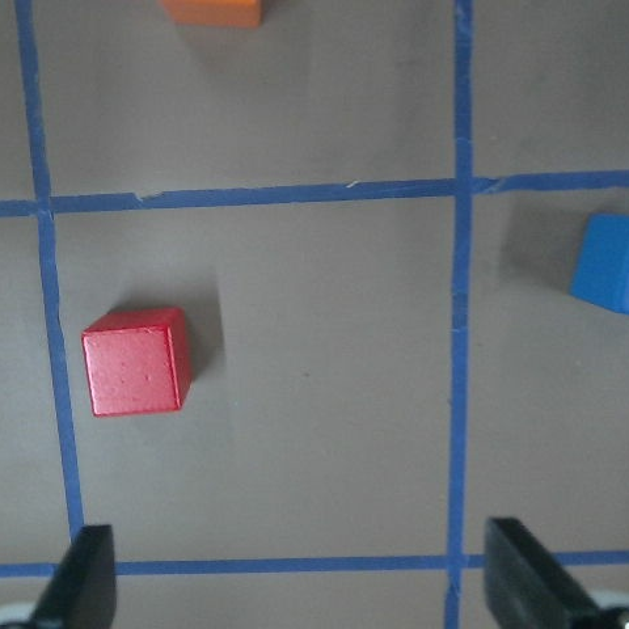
### Which horizontal way, in image terms, does the red block at [135, 350] need to be moved to align with the gripper?
Right.

### Should the gripper translate right or left in the image frame to decrease separation from the blue block at [621, 267]?
Right.

### In which vertical direction within the image would the gripper move toward the red block at [135, 350]?
Up.

